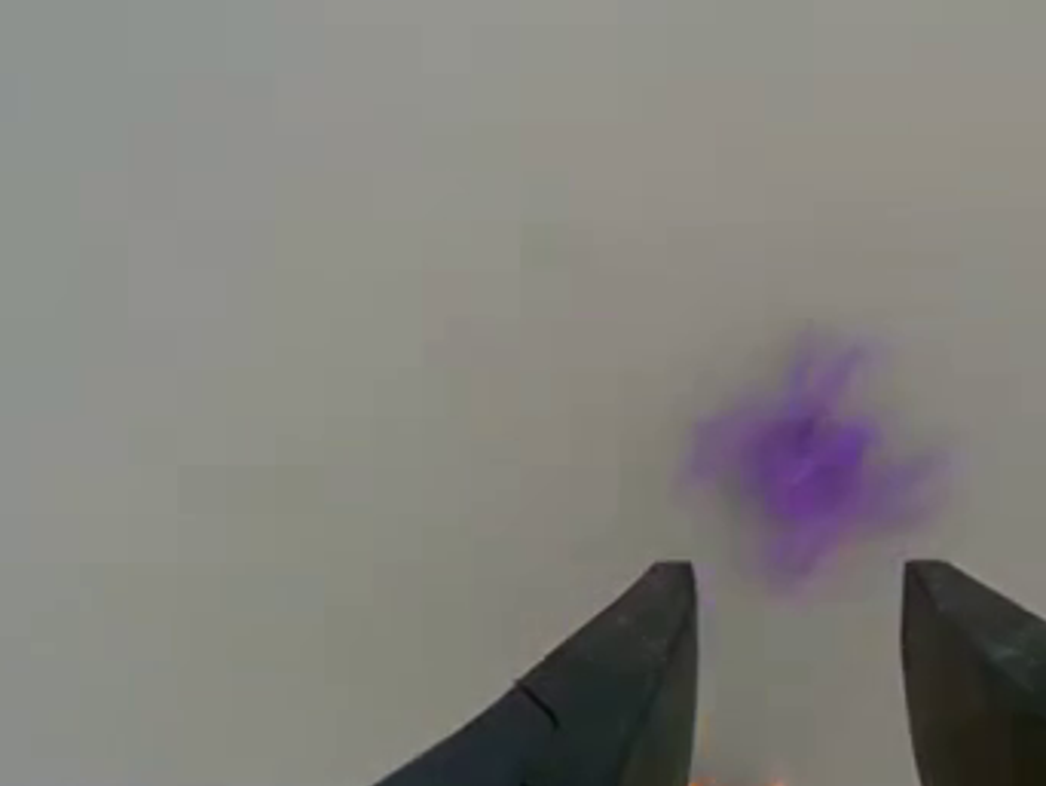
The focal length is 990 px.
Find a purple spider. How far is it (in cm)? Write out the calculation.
Location: (784, 448)
Endpoints: (766, 397), (868, 528)
Span in the image = sqrt((868 - 766)^2 + (528 - 397)^2) = 166 px
Physical span ≈ 2.4 cm
Distance from the camera = focal length * physical span / span in the image = 990 * 2.4 / 166 = 14.3 cm
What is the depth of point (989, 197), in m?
0.14
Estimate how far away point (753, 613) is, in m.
0.14
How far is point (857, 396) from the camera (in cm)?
14.5
